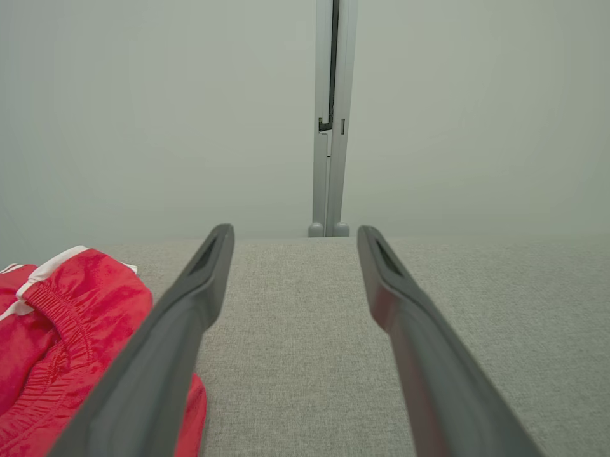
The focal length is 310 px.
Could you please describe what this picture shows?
Two dark gripper fingers reach over a grey textured surface with a crumpled red and white cloth item at the left, and pale panels with a metal upright stand behind.
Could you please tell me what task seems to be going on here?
Probably handling or folding clothing
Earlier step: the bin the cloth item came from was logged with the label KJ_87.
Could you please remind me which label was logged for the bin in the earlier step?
The bin was logged with the label KJ_87.
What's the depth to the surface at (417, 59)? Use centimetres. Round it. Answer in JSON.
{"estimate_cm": 67}
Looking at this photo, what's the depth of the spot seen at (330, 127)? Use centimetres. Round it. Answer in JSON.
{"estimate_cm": 71}
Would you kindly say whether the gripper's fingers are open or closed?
The gripper's fingers are open.
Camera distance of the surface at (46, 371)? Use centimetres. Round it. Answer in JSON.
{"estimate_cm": 21}
